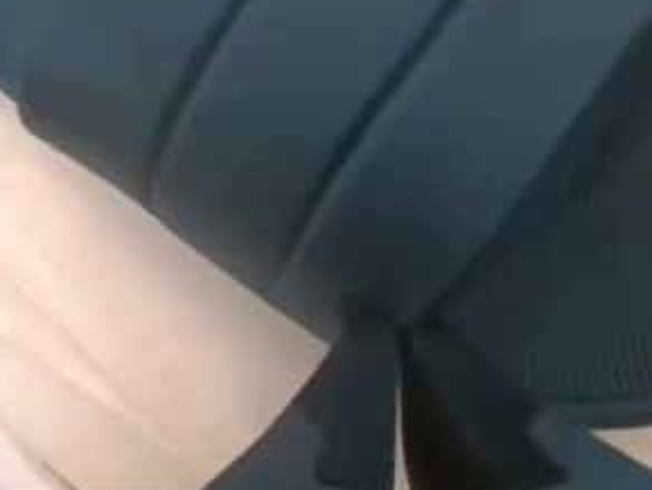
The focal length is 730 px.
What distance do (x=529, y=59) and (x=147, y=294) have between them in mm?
90

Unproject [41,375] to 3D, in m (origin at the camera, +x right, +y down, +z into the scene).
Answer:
(-0.059, 0.027, 0.155)

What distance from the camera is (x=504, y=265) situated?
0.14 metres

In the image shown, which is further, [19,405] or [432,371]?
[19,405]

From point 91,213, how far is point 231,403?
0.05 m

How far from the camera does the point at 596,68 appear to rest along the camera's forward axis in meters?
0.11

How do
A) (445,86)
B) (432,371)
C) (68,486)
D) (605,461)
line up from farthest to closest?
(68,486)
(445,86)
(432,371)
(605,461)

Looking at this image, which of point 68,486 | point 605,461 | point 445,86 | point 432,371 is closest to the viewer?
point 605,461

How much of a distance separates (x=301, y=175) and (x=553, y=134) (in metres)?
0.04

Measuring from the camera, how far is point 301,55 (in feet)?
0.38

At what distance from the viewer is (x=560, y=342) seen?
138 millimetres

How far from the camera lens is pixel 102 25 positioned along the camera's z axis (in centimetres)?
12.4

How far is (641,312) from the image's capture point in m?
0.14

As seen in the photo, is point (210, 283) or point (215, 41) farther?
point (210, 283)

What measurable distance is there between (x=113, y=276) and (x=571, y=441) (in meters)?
0.11

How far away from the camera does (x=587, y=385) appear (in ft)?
0.44

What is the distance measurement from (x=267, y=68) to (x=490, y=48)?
35mm

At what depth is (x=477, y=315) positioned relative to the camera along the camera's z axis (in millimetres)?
141

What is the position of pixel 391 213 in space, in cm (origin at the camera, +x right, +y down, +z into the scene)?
(1.0, -0.5, 11.6)

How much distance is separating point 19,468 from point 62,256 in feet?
0.14

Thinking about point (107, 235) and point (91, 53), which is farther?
point (107, 235)

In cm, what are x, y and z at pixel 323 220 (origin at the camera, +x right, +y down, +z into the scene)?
(0.0, -0.4, 11.8)

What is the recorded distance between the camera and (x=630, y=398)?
134 millimetres
